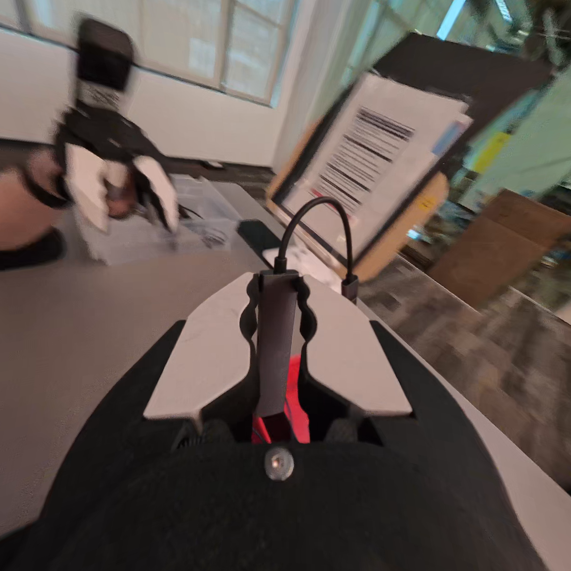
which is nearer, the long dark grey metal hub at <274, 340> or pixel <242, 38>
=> The long dark grey metal hub at <274, 340>.
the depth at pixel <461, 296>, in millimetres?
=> 2460 millimetres.
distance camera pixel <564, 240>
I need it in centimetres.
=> 190.3 centimetres.
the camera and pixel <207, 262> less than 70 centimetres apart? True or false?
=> True.
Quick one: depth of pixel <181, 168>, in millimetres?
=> 2781 millimetres.
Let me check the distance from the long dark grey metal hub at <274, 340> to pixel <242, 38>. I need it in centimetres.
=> 357.5 centimetres.
